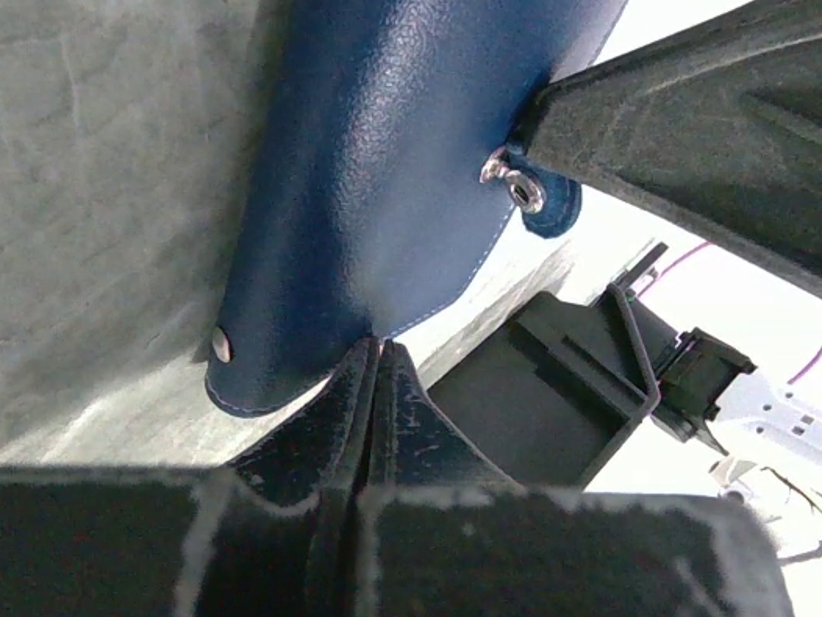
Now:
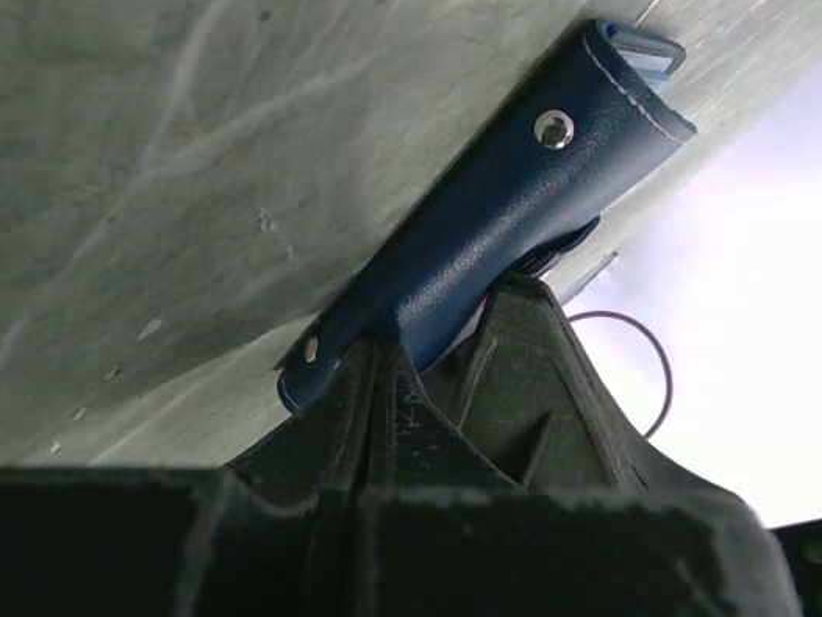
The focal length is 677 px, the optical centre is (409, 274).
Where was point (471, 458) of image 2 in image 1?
on the gripper
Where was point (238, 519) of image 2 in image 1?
on the gripper
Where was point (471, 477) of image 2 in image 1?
on the gripper
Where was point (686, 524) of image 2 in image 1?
on the gripper
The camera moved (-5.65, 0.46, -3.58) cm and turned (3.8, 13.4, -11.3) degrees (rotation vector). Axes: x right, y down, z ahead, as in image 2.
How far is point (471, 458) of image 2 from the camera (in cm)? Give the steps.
Same point in image 1: it moves with the camera, so can't triangulate
Estimated depth ≈ 8.3 cm
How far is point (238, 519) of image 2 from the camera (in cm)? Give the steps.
Same point in image 1: it moves with the camera, so can't triangulate
Estimated depth ≈ 3.9 cm
